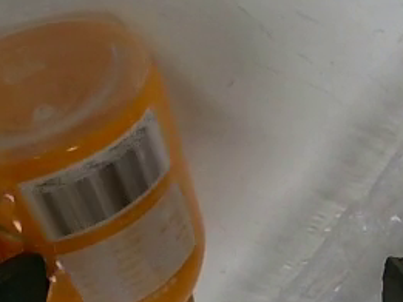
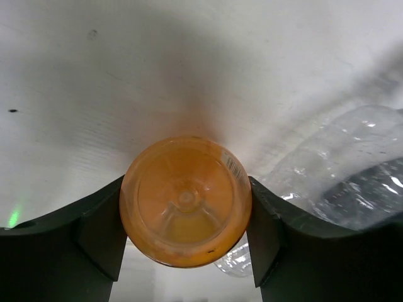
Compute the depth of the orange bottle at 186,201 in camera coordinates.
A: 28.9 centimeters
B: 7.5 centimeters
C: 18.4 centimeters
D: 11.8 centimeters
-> D
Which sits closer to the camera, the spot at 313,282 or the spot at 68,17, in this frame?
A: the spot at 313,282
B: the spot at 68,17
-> A
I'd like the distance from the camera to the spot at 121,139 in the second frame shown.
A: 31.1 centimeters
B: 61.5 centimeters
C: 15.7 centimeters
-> C
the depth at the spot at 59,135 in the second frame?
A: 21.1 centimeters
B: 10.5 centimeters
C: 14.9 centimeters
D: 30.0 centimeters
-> C
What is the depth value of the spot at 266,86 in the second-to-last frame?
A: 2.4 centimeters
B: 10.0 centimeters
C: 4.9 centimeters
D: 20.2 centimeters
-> D
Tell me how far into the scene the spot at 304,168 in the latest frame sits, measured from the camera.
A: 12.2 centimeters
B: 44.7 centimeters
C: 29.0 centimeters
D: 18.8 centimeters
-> D
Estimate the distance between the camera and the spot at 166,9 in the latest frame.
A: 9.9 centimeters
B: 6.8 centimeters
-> A
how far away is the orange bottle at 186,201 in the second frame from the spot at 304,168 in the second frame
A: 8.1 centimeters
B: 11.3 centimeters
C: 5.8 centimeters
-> B
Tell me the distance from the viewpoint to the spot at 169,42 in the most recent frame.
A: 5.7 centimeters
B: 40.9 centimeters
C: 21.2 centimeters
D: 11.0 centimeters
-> D
